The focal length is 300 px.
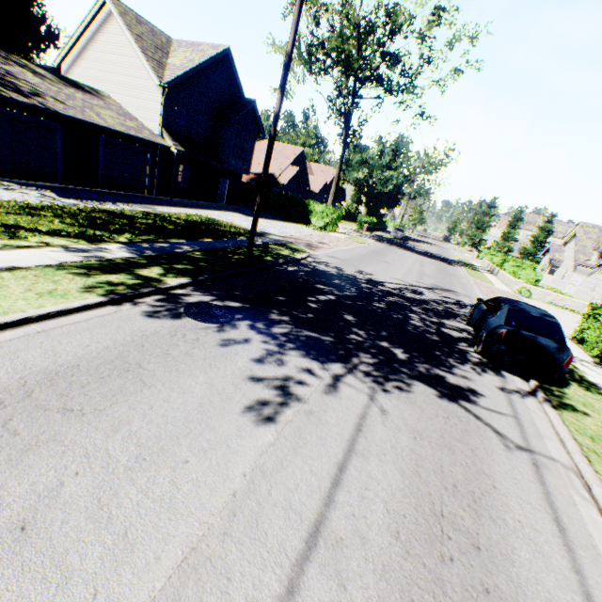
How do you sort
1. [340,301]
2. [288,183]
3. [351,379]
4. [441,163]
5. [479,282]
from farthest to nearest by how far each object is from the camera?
[441,163] → [288,183] → [479,282] → [340,301] → [351,379]

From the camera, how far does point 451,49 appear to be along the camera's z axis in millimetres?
22547

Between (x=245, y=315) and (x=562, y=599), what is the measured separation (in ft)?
20.8

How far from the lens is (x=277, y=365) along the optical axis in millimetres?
5570

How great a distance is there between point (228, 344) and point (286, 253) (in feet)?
30.6

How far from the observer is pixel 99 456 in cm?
313

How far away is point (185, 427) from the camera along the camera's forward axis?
3754mm

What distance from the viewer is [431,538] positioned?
3.25 m

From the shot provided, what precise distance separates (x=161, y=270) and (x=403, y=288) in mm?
10773

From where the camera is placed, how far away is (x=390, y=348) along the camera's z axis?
7.60m

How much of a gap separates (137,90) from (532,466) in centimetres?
2700

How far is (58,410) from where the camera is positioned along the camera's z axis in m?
3.52

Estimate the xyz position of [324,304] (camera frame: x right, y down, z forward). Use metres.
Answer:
(0.72, 0.10, 9.40)

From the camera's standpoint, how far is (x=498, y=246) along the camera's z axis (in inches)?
2547

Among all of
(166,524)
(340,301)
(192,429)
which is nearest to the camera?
(166,524)

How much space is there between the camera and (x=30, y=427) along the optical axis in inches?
127

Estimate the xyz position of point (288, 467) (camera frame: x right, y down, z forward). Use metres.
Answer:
(-0.15, 1.99, 3.60)

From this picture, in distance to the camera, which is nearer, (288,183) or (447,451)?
(447,451)

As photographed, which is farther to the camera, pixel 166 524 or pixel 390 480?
pixel 390 480

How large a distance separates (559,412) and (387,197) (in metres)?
49.0

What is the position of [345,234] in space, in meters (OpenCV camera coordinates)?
(4.55, -6.75, 30.66)

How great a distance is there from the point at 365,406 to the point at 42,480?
418 centimetres
